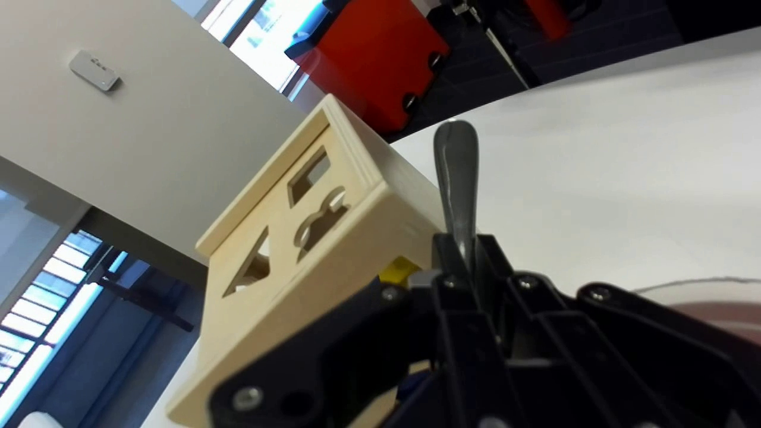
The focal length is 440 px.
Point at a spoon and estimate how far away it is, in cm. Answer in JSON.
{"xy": [459, 172], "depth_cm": 16.8}
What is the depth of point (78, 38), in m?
1.277
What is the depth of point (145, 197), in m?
1.421
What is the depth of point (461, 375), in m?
0.082
